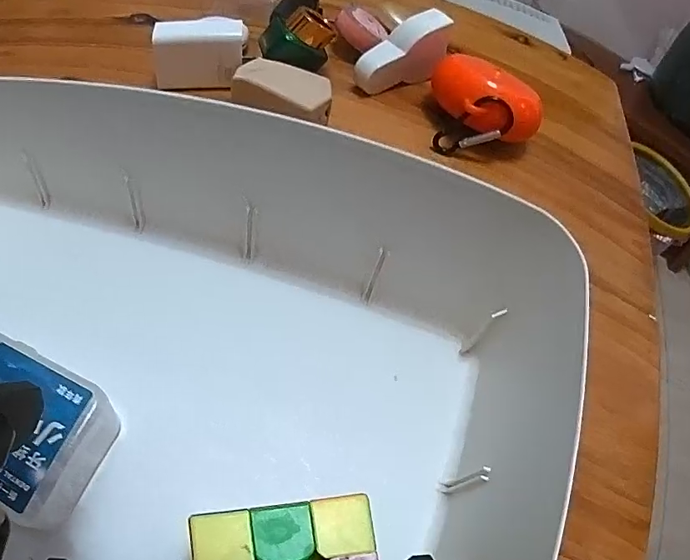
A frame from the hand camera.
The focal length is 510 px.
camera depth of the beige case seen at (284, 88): 0.292m.
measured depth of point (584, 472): 0.220m.
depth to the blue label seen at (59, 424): 0.153m.
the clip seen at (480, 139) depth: 0.310m.
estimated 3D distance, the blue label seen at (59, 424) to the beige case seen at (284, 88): 0.224m.
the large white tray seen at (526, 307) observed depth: 0.202m.
